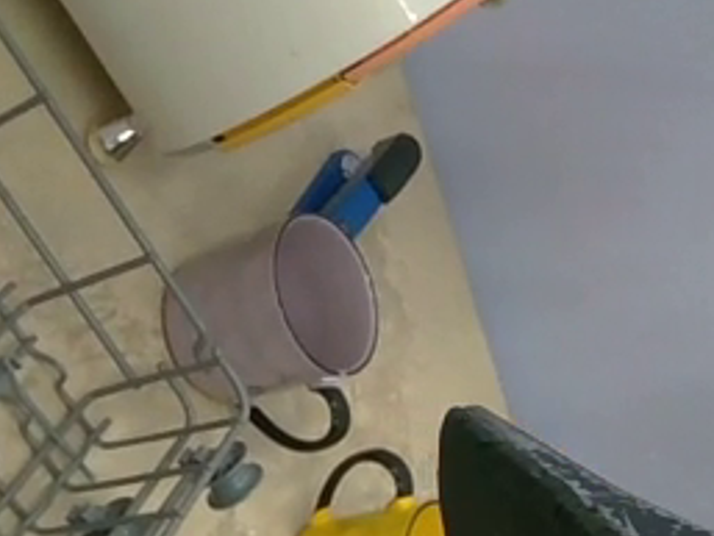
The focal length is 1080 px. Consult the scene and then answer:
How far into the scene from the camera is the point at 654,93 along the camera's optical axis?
33.66 inches

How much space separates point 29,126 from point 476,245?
473 mm

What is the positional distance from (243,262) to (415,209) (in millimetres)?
324

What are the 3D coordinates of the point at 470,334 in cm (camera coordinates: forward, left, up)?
(88.1, -8.7, -5.2)

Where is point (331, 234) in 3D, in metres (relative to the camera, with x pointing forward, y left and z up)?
(0.600, 0.015, 0.018)

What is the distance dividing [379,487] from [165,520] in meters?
0.292

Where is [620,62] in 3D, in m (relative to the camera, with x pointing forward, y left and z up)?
(0.864, -0.198, 0.157)

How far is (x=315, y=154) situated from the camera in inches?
30.00

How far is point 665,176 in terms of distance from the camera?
0.855m

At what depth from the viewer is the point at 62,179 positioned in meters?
0.556

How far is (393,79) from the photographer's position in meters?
0.887

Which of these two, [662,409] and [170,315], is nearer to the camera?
[170,315]

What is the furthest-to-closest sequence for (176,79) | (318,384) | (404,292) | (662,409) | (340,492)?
(662,409)
(404,292)
(340,492)
(318,384)
(176,79)

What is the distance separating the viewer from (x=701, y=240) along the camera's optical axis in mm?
846

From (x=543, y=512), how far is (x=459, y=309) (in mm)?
768

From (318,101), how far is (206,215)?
18.3cm

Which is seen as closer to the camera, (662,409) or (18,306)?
(18,306)

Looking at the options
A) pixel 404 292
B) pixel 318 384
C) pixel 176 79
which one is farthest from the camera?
pixel 404 292

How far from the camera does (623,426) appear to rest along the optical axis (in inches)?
34.86

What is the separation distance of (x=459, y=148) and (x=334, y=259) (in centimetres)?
35.5

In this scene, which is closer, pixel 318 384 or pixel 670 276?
pixel 318 384

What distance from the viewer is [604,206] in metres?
0.881

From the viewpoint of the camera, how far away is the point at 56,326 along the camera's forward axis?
52.7cm
